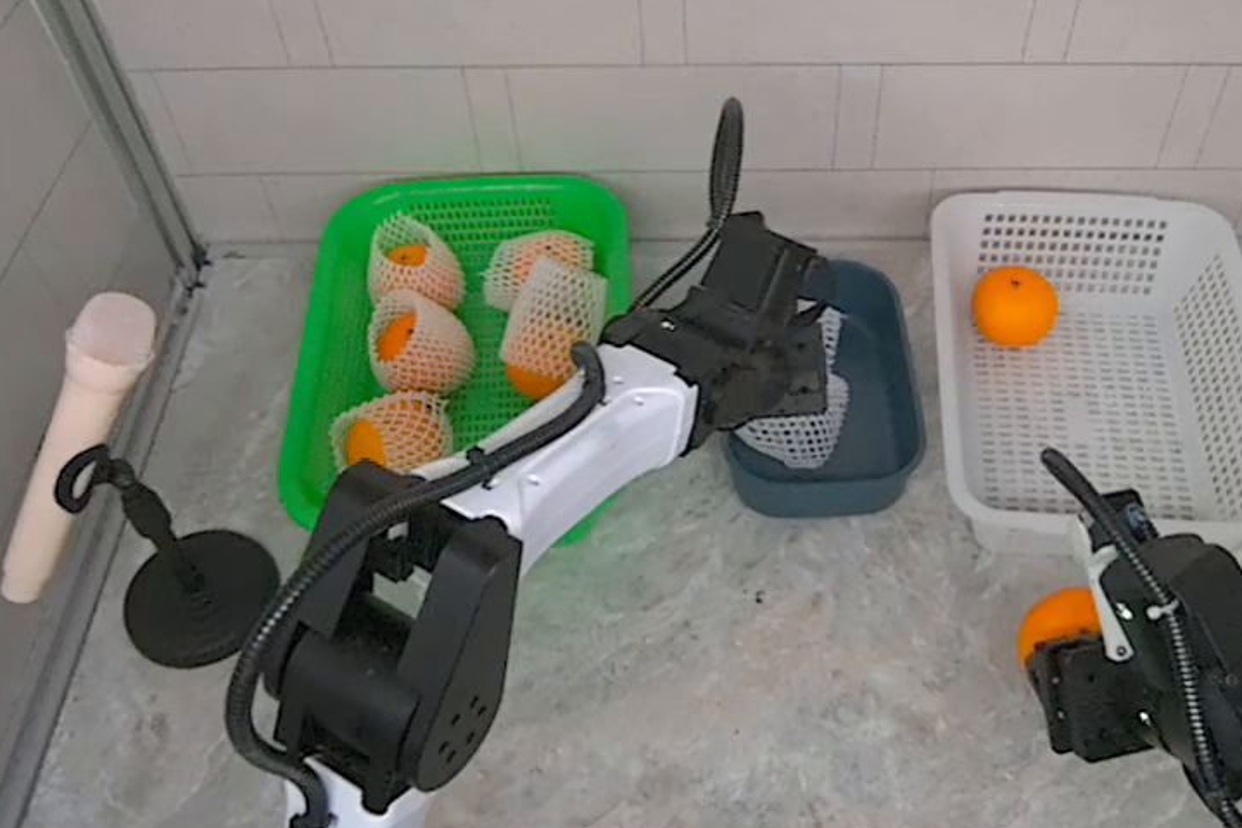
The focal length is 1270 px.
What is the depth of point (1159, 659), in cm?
63.0
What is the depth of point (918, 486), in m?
1.05
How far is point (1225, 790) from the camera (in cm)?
58.6
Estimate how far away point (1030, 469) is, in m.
1.06
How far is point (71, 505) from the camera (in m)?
0.81
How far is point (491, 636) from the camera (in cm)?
55.7
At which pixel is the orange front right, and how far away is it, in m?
(1014, 306), 1.122 m
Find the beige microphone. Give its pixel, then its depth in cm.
(109, 336), 76.3 cm
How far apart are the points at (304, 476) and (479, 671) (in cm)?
45.4
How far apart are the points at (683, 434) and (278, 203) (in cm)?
68.8
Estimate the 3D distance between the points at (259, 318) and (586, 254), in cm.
30.9
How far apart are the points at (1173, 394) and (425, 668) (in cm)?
77.1
